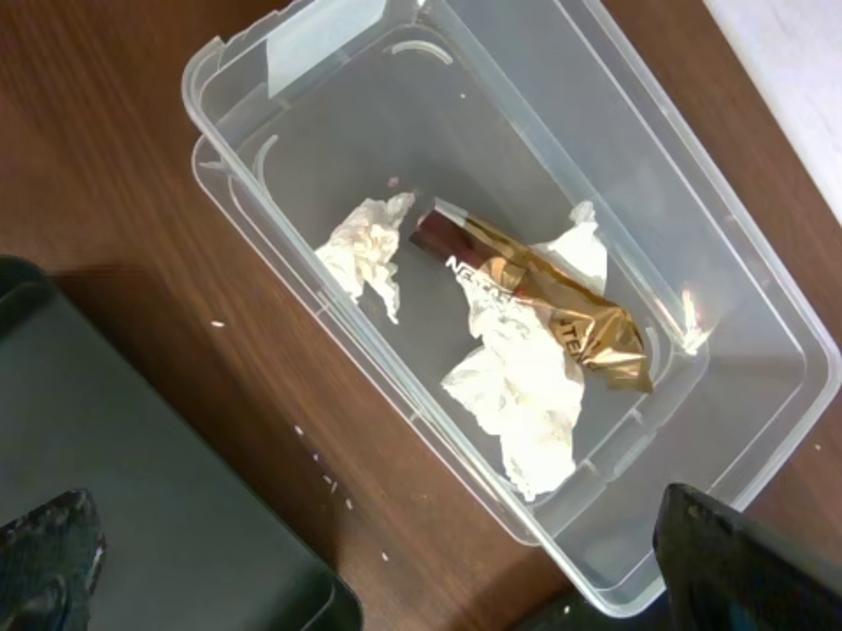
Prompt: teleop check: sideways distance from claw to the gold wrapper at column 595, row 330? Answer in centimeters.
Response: right 12.3 centimeters

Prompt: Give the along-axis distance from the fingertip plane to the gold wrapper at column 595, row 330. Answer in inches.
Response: 8.8 inches

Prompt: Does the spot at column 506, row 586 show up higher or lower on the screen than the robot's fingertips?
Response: lower

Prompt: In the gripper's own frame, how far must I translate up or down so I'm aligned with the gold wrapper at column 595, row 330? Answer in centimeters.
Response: down 8.0 centimeters

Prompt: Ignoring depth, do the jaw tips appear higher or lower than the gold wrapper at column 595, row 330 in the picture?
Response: lower

